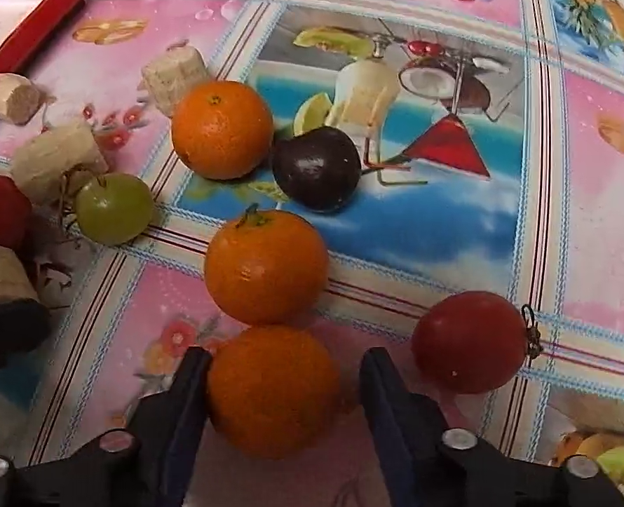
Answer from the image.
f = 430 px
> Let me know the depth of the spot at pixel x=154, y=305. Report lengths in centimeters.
13.8 cm
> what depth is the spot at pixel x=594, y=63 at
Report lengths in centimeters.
18.0 cm
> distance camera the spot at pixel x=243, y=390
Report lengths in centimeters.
9.8 cm
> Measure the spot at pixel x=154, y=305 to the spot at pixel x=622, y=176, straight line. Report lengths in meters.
0.198 m
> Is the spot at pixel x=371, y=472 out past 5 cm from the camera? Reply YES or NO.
YES
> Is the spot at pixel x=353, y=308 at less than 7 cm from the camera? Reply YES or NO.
NO
